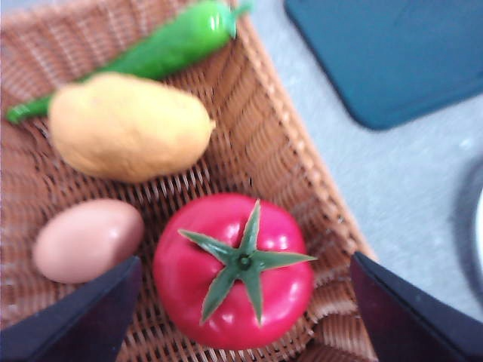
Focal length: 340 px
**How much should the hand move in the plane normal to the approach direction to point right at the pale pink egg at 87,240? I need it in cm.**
8.8cm to the left; 2.5cm down

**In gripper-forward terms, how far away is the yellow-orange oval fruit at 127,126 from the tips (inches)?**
around 3.4in

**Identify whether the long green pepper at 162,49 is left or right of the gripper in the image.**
left

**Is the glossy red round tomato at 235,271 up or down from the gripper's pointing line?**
down

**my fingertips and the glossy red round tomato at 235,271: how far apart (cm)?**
around 3.4cm

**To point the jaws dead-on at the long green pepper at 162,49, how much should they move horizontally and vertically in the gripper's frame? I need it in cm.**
5.7cm to the left; 7.3cm up

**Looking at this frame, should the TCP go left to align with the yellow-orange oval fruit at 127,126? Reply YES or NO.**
YES

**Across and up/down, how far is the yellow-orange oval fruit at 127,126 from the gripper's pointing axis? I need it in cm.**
6.8cm to the left; 3.3cm up

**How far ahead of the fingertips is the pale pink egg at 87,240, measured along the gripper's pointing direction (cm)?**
around 6.0cm

